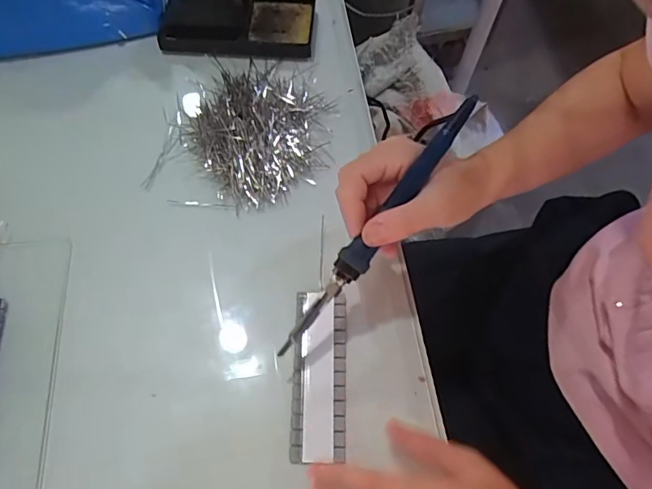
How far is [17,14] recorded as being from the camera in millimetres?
468

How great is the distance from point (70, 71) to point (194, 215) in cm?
22.7

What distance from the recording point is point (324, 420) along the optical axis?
1.150 feet

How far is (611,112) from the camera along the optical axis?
42.8cm

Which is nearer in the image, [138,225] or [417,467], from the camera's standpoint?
[417,467]

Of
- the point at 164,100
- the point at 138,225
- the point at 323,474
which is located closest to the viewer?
the point at 323,474

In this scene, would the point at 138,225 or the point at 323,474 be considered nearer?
the point at 323,474

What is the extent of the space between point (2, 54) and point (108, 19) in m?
0.117

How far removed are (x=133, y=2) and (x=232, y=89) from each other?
141 millimetres

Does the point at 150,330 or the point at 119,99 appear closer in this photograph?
the point at 150,330

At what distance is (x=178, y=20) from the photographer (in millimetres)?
503

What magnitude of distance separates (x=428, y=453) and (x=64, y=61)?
0.512m

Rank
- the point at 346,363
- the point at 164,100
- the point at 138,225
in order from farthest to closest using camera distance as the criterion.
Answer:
the point at 164,100, the point at 138,225, the point at 346,363

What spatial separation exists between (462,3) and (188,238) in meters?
1.413

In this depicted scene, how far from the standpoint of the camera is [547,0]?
67.33 inches

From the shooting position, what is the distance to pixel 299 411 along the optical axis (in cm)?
35.4

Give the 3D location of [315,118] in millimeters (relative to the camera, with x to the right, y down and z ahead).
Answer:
(-12, -122, 478)

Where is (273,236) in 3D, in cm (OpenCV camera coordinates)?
(-4.7, -0.7, 43.1)

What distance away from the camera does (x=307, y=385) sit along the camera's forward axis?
36.0 cm

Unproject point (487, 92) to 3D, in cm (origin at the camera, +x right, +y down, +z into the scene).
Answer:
(55.2, -52.2, 173.3)

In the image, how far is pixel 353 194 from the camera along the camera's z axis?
0.336 m

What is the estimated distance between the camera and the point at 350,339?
380 mm

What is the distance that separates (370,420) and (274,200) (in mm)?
204
